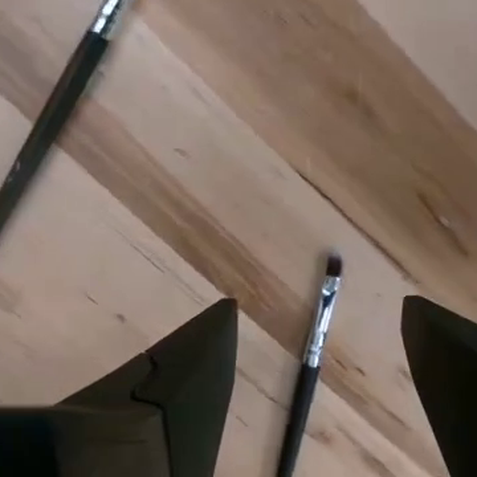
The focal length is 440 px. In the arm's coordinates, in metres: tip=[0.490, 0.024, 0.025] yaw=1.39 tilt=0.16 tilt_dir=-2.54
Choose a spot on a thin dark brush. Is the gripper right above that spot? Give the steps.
Thin dark brush: pixel (313, 347)
Going straight down, the gripper lands at: (332, 276)
Error right in the picture: about -0.005 m
Error up in the picture: about -0.024 m
Picture right, in the arm's axes = (cos(yaw), sin(yaw)) = (cos(1.39), sin(1.39)) = (0.180, 0.984)
Picture up, in the arm's axes = (-sin(yaw), cos(yaw)) = (-0.984, 0.180)
Move = error right * picture right + error up * picture up = -0.005 * (0.180, 0.984) + (-0.024) * (-0.984, 0.180) = (0.023, -0.009) m
Goal = tip + move = (0.490, 0.024) + (0.023, -0.009) = (0.513, 0.015) m
Length of the move = sqrt(0.023^2 + (-0.009)^2) = 0.025 m
Lined up (within 0.02 m)? 0.025 >= 0.02, so no
